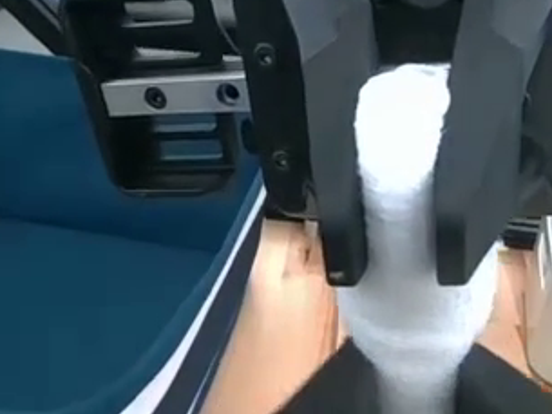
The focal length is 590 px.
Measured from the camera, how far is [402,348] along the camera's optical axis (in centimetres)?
8.3

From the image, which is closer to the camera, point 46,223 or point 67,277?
point 67,277

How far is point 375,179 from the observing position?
7.7 cm

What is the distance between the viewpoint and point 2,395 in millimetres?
350

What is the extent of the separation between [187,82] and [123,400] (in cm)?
10.5

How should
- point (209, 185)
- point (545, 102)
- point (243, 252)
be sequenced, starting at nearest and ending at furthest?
point (545, 102), point (209, 185), point (243, 252)

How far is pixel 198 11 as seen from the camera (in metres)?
0.153

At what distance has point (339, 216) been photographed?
0.258ft

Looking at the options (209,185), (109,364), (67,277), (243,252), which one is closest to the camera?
(209,185)

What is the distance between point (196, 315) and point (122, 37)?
0.362 ft

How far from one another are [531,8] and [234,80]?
0.247ft

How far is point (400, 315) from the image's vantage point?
8.2cm

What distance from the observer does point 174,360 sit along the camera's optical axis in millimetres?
233

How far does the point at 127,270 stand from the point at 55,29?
18.3 centimetres

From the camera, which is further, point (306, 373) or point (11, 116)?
point (11, 116)

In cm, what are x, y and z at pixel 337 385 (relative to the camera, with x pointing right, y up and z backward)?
(0.9, -2.5, -7.9)

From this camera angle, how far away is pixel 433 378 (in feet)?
0.282

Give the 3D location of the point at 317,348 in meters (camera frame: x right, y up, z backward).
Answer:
(0.029, -0.096, -0.390)

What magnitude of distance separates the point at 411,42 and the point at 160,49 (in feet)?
0.229

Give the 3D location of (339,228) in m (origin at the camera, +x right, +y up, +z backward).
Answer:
(0.009, -0.003, -0.079)

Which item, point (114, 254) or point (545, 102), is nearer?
point (545, 102)

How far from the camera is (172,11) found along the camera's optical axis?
0.531ft

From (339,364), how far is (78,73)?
114 mm
